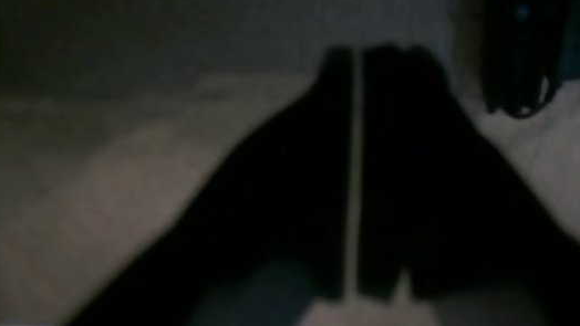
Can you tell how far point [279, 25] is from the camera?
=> 730 millimeters
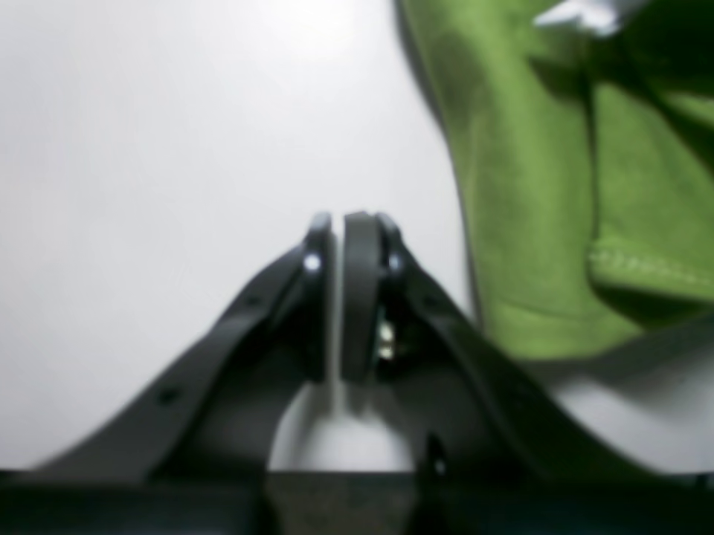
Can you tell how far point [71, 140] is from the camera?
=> 128 millimeters
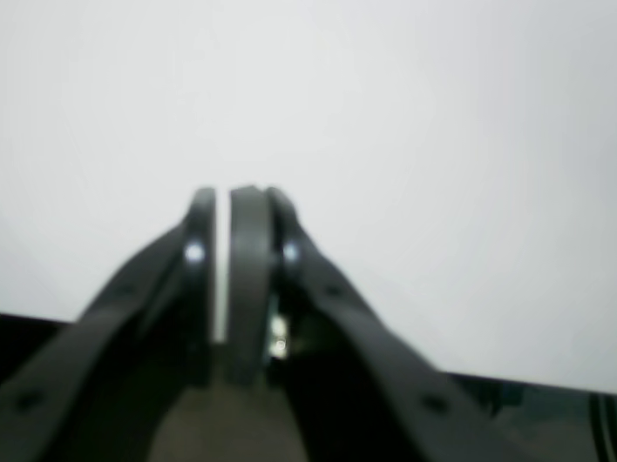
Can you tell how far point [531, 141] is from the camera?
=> 147 millimeters
